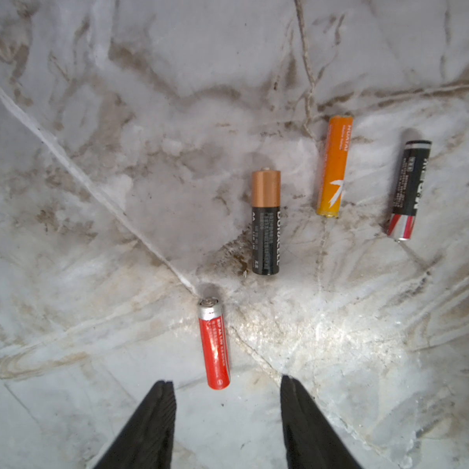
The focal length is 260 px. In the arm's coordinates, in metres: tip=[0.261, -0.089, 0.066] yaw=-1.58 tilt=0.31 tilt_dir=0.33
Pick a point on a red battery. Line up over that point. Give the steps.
Red battery: at (208, 308)
Going straight down, the gripper lands at: (239, 317)
Gap right in the picture ≈ -0.016 m
Gap up in the picture ≈ 0.008 m
Picture right, in the arm's axes = (cos(yaw), sin(yaw)) = (cos(-1.58), sin(-1.58)) = (-0.009, -1.000)
Picture up, in the arm's axes = (-sin(yaw), cos(yaw)) = (1.000, -0.009)
Move = gap right × picture right + gap up × picture up = -0.016 × (-0.009, -1.000) + 0.008 × (1.000, -0.009) = (0.008, 0.016) m
New position = tip + move = (0.261, -0.089) + (0.008, 0.016) = (0.269, -0.073) m
Length of the move = √(0.008² + 0.016²) = 0.018 m
Lined up already (within 0.02 m)? 0.018 < 0.02, so yes
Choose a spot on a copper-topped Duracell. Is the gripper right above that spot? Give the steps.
Copper-topped Duracell: at (265, 179)
Going straight down, the gripper lands at: (239, 317)
Gap right in the picture ≈ 0.013 m
Gap up in the picture ≈ 0.073 m
Picture right, in the arm's axes = (cos(yaw), sin(yaw)) = (cos(-1.58), sin(-1.58)) = (-0.009, -1.000)
Picture up, in the arm's axes = (-sin(yaw), cos(yaw)) = (1.000, -0.009)
Move = gap right × picture right + gap up × picture up = 0.013 × (-0.009, -1.000) + 0.073 × (1.000, -0.009) = (0.073, -0.014) m
New position = tip + move = (0.261, -0.089) + (0.073, -0.014) = (0.334, -0.103) m
Length of the move = √(0.073² + (-0.014)²) = 0.074 m
Lined up (within 0.02 m)? 0.074 ≥ 0.02, so no
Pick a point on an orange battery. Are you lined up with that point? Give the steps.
Orange battery: at (341, 122)
Going straight down, the gripper lands at: (239, 317)
Gap right in the picture ≈ 0.047 m
Gap up in the picture ≈ 0.096 m
Picture right, in the arm's axes = (cos(yaw), sin(yaw)) = (cos(-1.58), sin(-1.58)) = (-0.009, -1.000)
Picture up, in the arm's axes = (-sin(yaw), cos(yaw)) = (1.000, -0.009)
Move = gap right × picture right + gap up × picture up = 0.047 × (-0.009, -1.000) + 0.096 × (1.000, -0.009) = (0.096, -0.048) m
New position = tip + move = (0.261, -0.089) + (0.096, -0.048) = (0.357, -0.137) m
Length of the move = √(0.096² + (-0.048)²) = 0.107 m
Lined up (within 0.02 m)? 0.107 ≥ 0.02, so no
